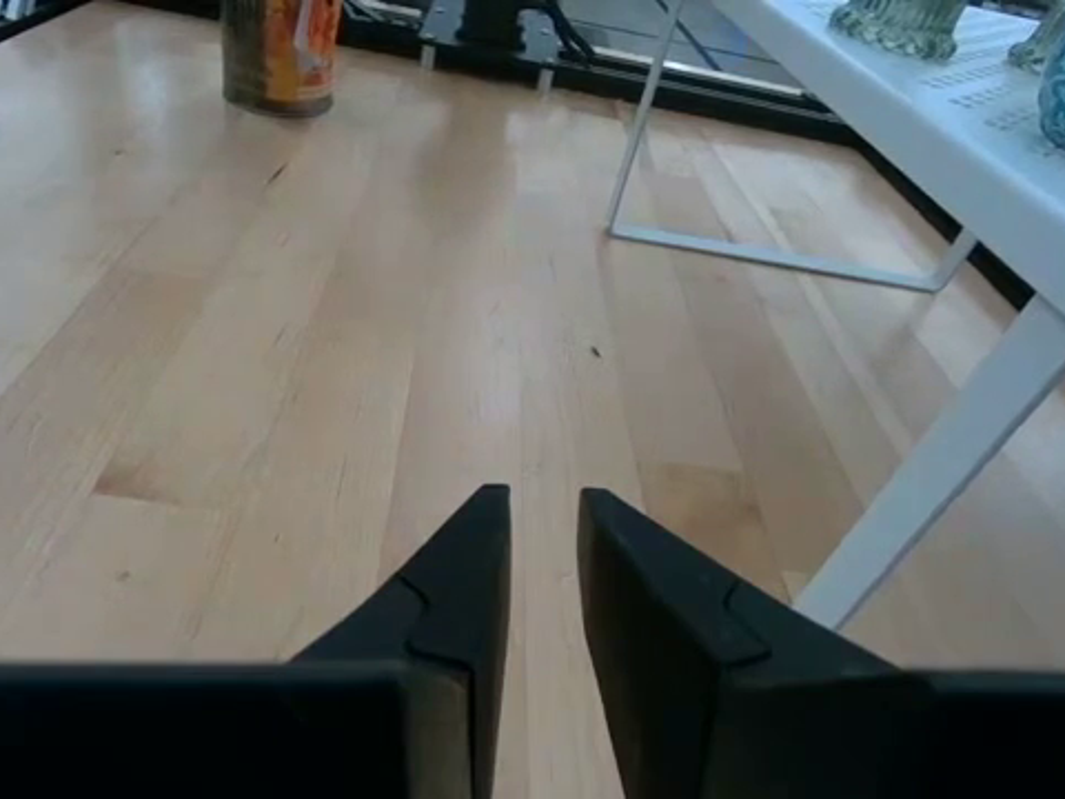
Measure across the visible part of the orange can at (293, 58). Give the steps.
Physical span ≈ 7.5 cm
Endpoints: (222, 58), (333, 58)
Apparent span = 333 - 222 = 111 px
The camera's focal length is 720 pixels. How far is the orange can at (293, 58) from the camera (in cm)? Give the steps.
Depth = focal length × physical span / apparent span = 720 × 7.5 / 111 = 48.6 cm
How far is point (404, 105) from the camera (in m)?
0.550
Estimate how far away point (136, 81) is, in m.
0.494
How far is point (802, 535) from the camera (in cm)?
27.4
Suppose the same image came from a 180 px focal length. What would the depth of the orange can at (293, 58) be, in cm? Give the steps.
Depth = focal length × physical span / apparent span = 180 × 7.5 / 111 = 12.2 cm
